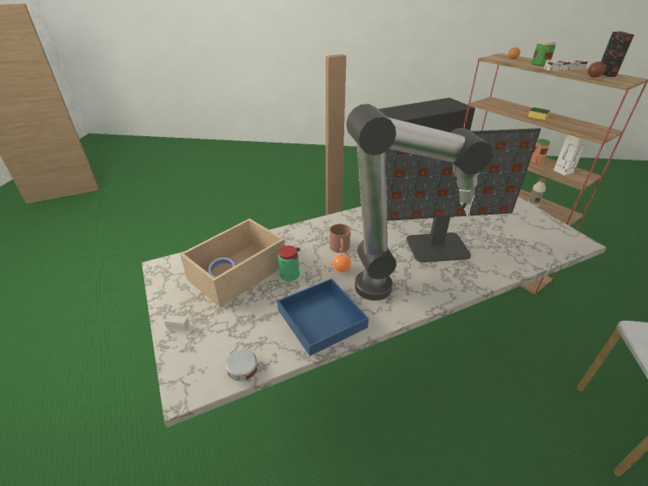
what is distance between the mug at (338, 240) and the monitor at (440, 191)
41 centimetres
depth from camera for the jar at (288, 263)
132 centimetres
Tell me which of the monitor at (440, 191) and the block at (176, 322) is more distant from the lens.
the monitor
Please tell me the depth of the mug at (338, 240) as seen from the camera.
148 centimetres
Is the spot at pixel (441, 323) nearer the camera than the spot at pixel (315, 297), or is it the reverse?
the spot at pixel (315, 297)
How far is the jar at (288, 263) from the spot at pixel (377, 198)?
41 centimetres
